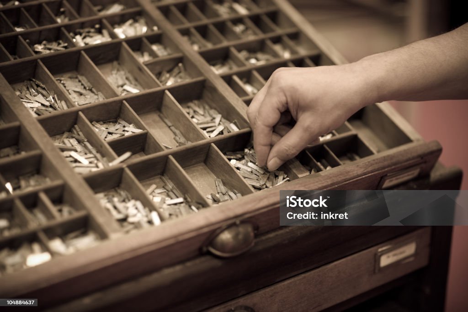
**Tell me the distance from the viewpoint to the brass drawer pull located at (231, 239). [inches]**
approximately 39.3 inches

